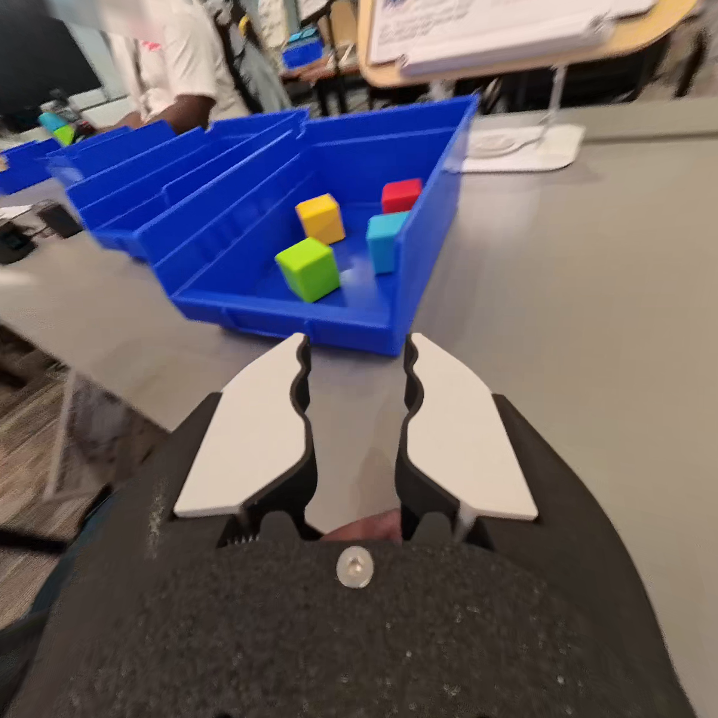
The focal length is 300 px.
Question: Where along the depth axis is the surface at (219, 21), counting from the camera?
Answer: Relative to the camera, the surface at (219, 21) sits at a depth of 1106 mm.

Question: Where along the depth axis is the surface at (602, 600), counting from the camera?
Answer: Relative to the camera, the surface at (602, 600) sits at a depth of 49 mm.

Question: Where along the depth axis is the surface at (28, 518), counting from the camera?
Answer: Relative to the camera, the surface at (28, 518) sits at a depth of 1016 mm.

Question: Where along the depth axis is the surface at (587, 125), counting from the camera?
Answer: Relative to the camera, the surface at (587, 125) sits at a depth of 466 mm.

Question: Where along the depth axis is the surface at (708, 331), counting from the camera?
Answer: Relative to the camera, the surface at (708, 331) sits at a depth of 197 mm.

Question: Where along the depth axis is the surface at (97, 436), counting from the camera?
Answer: Relative to the camera, the surface at (97, 436) sits at a depth of 558 mm.

